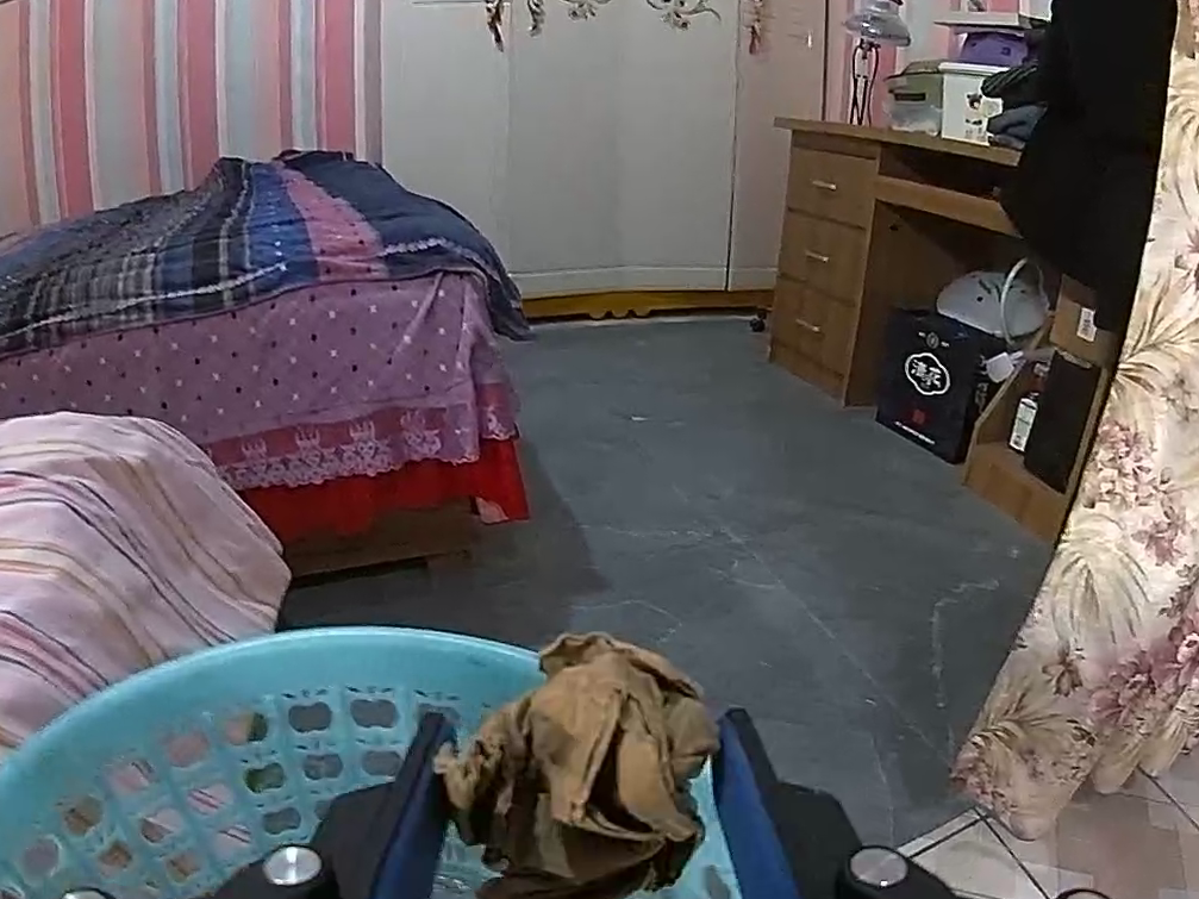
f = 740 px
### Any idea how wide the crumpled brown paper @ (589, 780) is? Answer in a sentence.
The crumpled brown paper @ (589, 780) has a width of 0.05 meters.

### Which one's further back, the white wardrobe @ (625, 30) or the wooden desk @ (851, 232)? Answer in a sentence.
Of the white wardrobe @ (625, 30) and the wooden desk @ (851, 232), the one with the larger depth is the white wardrobe.

